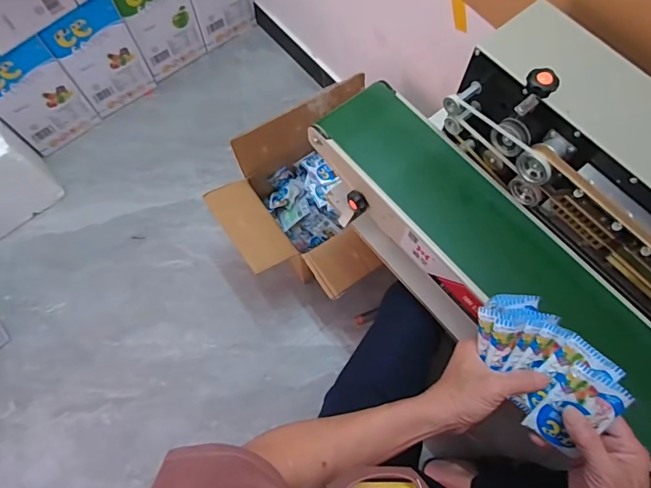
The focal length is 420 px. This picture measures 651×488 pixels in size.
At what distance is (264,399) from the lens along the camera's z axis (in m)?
1.122

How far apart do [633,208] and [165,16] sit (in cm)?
133.8

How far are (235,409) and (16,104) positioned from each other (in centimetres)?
102.6

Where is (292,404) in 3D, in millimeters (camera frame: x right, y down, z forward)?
(-86, 421, 1109)

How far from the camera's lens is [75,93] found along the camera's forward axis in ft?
4.230

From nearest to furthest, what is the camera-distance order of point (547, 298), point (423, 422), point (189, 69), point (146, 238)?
point (423, 422), point (547, 298), point (146, 238), point (189, 69)

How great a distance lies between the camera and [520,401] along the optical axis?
0.470 m

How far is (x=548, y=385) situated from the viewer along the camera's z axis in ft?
1.501

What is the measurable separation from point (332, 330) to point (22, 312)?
33.49 inches

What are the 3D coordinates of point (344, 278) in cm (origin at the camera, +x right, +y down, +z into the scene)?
(4.4, 8.2, 100.0)

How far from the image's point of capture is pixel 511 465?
3.475ft

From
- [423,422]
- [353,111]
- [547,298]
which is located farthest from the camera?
[353,111]

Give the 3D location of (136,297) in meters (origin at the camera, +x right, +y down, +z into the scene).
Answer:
(-0.538, 0.152, 1.216)

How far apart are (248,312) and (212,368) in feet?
0.584

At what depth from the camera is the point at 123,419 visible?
1096mm

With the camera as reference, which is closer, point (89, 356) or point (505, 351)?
point (505, 351)

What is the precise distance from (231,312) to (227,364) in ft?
0.475

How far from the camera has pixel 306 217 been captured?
3.638ft

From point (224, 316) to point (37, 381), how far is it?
1.684 ft

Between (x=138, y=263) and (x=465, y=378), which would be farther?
(x=138, y=263)

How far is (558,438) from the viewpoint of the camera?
44.8 centimetres

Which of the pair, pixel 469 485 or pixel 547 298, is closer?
pixel 547 298

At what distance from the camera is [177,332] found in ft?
3.870
